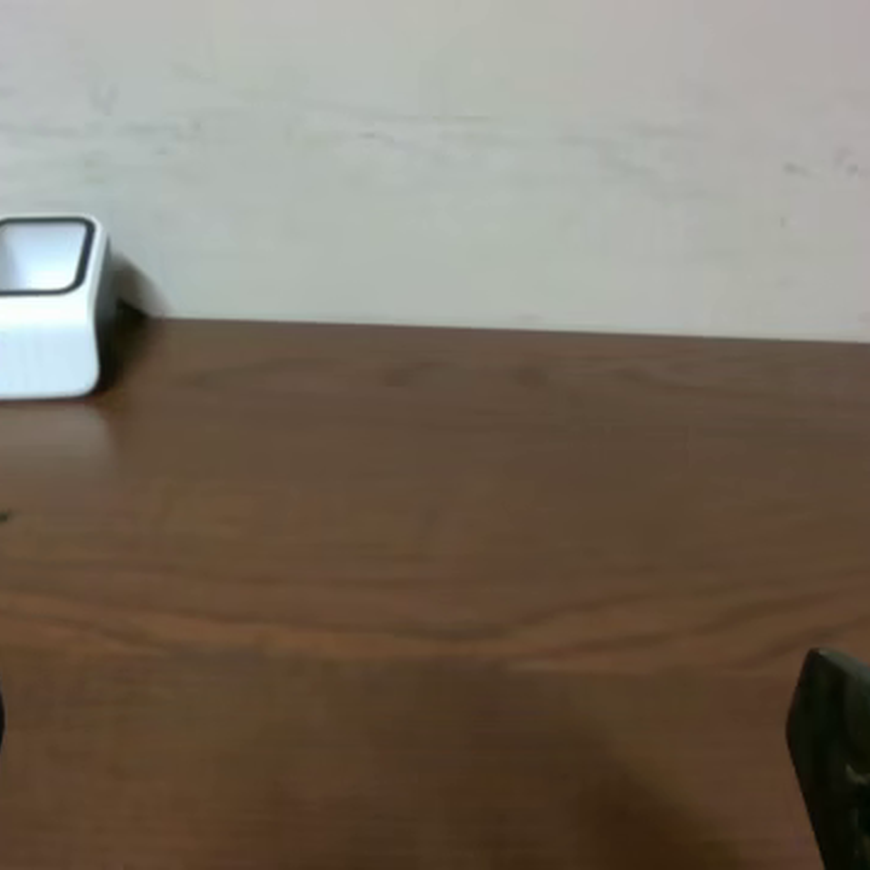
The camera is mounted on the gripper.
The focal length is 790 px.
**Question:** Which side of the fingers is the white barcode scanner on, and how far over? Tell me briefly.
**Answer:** For the white barcode scanner: 0.217 m to the left.

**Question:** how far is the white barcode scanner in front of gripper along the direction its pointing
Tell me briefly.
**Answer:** About 0.386 m, forward only.

